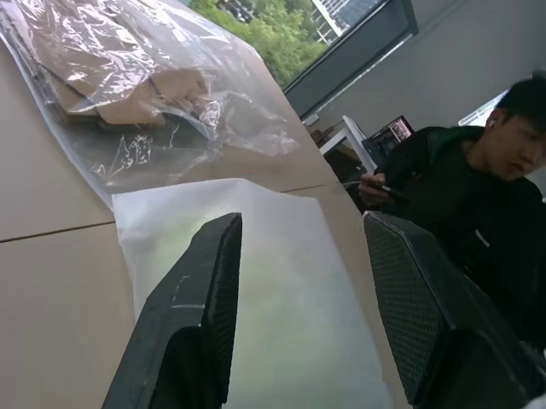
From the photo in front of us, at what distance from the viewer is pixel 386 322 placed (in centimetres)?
8.1

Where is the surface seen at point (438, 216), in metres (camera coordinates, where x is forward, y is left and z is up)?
(0.919, -0.454, -0.025)

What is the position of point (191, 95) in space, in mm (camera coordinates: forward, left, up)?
(323, 78, 108)

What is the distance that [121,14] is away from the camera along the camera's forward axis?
11.90 inches

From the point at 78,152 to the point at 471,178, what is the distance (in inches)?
38.42

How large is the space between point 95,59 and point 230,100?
16.5 cm

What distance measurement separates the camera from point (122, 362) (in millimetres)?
58

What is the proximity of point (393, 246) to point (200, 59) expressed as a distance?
0.356 meters

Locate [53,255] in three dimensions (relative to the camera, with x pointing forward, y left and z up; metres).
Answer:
(0.182, 0.120, -0.026)

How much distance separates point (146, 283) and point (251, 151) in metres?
0.255

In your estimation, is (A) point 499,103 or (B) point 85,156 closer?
(B) point 85,156

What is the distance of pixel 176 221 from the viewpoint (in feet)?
0.821

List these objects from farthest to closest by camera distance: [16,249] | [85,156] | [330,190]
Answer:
[330,190] > [85,156] > [16,249]

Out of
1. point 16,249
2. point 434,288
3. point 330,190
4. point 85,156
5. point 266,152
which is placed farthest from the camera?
point 330,190

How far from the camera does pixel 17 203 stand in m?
0.181

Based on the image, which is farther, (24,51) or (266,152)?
(266,152)

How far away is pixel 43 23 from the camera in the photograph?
0.789 feet

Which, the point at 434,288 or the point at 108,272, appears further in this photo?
the point at 108,272

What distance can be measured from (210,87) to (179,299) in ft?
1.095

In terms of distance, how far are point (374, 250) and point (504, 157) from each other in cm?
98.7

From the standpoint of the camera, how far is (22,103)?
214 mm

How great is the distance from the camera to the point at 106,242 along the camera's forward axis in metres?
0.211

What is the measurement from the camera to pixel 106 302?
192 mm
